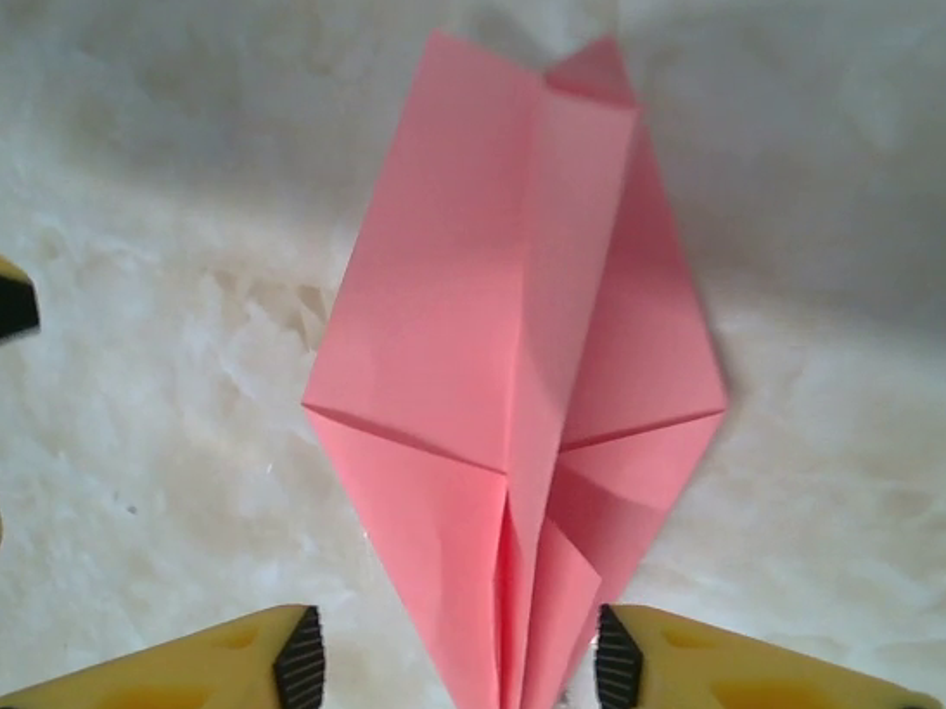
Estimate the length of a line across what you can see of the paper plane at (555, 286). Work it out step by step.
Real span ≈ 16.4 cm
Opposite edges: (427, 645), (628, 82)
Span in pixels = sqrt((628 - 427)^2 + (645 - 82)^2) = 598 px
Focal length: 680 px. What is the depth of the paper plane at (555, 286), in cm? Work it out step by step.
Depth = focal length * real span / span in pixels = 680 * 16.4 / 598 = 18.6 cm
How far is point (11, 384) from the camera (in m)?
0.293
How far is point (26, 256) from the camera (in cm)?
28.1
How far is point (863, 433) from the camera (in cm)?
15.3
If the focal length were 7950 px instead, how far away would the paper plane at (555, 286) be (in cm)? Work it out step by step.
Depth = focal length * real span / span in pixels = 7950 * 16.4 / 598 = 218.0 cm
